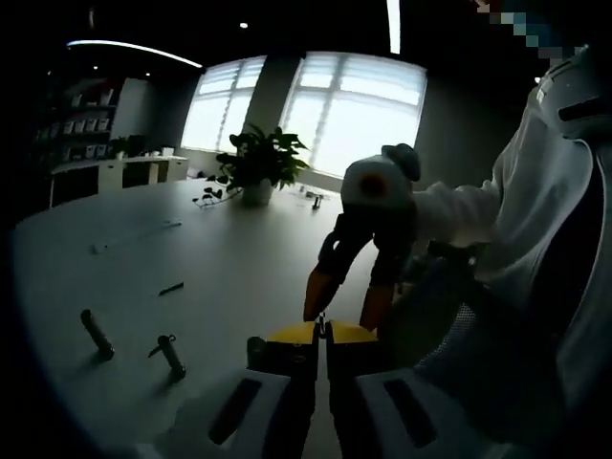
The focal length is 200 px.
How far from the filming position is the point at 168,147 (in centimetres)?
266.3

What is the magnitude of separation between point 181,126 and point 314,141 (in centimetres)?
297.8

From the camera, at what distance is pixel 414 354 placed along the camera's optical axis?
0.26m

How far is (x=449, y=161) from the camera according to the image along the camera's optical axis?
195.3cm

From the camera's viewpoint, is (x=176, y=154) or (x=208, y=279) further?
(x=176, y=154)

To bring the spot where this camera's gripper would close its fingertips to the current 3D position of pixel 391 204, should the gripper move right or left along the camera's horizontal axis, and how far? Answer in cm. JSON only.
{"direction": "right", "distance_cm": 6.7}

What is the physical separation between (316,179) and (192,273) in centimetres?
230.0

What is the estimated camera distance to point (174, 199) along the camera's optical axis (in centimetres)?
67.6

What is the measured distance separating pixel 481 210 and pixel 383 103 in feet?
8.10

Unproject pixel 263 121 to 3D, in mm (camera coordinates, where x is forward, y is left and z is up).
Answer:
(2492, 790, 1589)

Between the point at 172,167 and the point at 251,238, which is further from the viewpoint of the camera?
the point at 172,167

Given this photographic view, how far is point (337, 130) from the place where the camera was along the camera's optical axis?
91.37 inches

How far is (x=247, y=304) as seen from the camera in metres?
0.30

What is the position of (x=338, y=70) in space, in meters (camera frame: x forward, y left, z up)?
(2.078, -0.255, 2.211)

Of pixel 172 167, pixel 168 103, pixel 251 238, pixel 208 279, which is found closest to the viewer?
pixel 208 279

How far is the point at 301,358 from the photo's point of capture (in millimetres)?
75

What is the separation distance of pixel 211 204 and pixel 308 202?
0.59m

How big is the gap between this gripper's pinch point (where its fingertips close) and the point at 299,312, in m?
0.22

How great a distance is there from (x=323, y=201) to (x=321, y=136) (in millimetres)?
1457

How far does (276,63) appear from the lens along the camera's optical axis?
2.20 metres

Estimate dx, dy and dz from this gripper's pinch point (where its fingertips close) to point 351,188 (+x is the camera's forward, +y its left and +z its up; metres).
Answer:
(0.084, -0.029, 0.104)

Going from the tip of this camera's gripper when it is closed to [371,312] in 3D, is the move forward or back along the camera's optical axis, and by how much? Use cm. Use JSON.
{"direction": "forward", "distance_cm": 3.8}

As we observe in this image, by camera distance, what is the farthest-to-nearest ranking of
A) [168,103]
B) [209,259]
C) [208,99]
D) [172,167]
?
[168,103] > [208,99] > [172,167] > [209,259]

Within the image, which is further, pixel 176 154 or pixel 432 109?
pixel 176 154

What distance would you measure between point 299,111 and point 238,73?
1606 mm

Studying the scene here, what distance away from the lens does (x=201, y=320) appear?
0.779 ft

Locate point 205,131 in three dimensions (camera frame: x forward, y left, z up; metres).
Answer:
(2.916, 2.068, 1.858)
